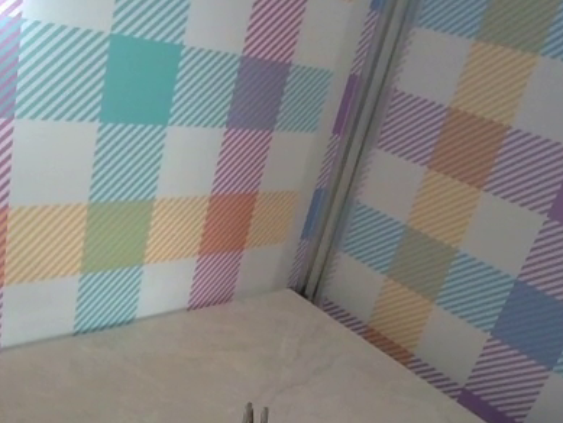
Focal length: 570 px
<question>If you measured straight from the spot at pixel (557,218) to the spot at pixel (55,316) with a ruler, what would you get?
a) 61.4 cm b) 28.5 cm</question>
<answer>a) 61.4 cm</answer>
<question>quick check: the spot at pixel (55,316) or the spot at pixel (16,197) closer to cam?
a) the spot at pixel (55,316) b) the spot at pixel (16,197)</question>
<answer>b) the spot at pixel (16,197)</answer>
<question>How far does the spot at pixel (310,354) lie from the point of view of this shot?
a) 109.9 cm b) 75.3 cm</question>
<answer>b) 75.3 cm</answer>
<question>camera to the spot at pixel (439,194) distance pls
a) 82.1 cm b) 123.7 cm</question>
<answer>a) 82.1 cm</answer>
